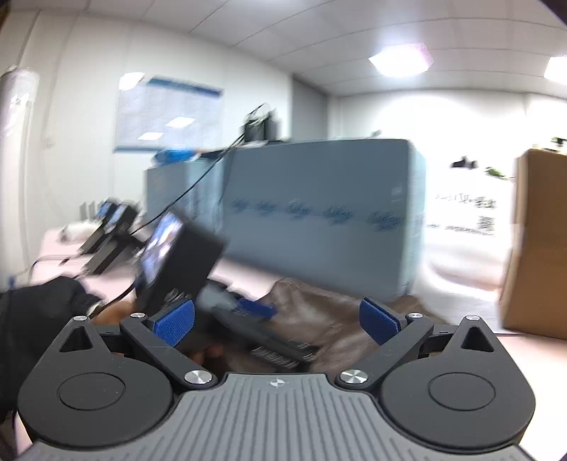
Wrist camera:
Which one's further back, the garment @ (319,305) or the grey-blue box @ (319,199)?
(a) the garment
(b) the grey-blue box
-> b
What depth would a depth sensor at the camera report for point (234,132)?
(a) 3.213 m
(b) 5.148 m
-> a
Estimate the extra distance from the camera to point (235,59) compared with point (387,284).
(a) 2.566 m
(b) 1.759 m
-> a
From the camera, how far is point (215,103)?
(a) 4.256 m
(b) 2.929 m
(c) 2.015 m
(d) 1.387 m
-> b
